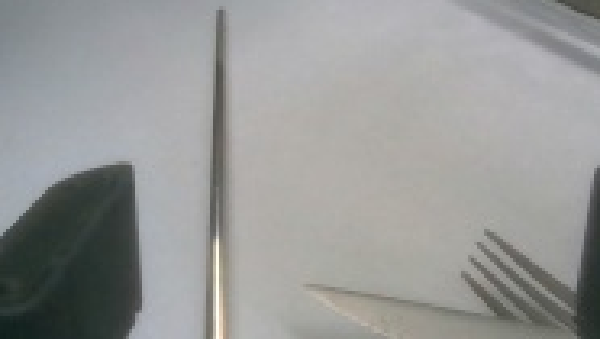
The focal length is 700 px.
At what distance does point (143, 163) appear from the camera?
27.4 centimetres

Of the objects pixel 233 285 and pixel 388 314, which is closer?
pixel 388 314

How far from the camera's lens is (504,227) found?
0.23m

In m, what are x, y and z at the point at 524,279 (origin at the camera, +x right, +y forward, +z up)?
(0.068, 0.213, -0.033)

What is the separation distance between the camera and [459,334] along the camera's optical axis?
18.3cm

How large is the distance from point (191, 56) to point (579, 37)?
0.16 meters

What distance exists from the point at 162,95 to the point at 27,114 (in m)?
0.06

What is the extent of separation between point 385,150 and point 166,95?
3.95 inches

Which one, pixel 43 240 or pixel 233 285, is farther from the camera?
pixel 233 285

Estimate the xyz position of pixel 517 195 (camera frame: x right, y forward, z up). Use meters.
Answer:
(0.072, 0.233, -0.009)

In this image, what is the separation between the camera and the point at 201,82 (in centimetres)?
30.0

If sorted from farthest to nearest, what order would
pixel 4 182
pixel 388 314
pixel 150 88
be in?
pixel 150 88
pixel 4 182
pixel 388 314

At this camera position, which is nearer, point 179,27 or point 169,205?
point 169,205

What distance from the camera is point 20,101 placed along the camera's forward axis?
313 millimetres

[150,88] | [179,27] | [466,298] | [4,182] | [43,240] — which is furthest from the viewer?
[179,27]

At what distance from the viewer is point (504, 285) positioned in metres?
0.21

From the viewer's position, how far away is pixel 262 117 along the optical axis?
279mm

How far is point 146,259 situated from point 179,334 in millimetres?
33

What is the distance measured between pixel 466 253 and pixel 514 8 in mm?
127

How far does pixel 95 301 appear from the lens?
0.267ft

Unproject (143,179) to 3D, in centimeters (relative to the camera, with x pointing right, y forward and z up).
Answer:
(-6.0, 26.8, -0.4)

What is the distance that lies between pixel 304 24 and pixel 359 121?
0.07 m

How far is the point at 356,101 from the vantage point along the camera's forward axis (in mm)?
276
